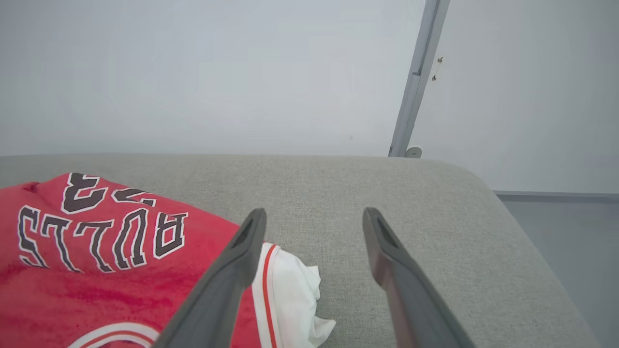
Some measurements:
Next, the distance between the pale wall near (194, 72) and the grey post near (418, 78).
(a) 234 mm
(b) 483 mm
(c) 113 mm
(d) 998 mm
b
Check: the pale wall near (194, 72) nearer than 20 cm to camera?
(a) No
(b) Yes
a
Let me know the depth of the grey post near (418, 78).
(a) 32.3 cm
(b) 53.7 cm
b
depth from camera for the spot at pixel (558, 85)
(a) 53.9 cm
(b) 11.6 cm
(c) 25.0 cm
a
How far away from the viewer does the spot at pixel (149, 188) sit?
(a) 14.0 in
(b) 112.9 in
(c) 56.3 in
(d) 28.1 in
a
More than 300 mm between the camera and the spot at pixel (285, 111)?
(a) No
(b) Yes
b
